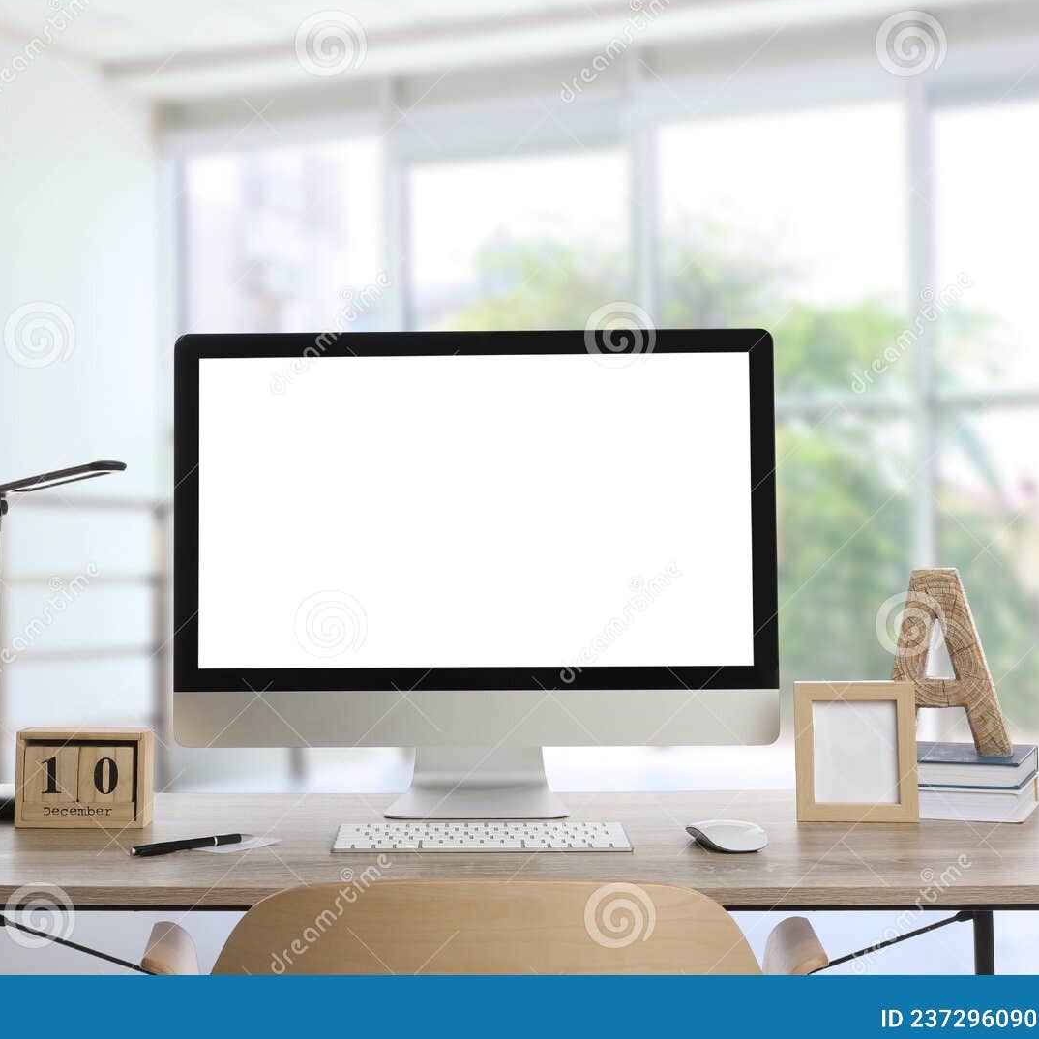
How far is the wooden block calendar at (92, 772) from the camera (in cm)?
139.4
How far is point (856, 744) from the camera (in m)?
1.39
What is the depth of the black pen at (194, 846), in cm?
125.5
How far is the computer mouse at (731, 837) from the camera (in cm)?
124.8
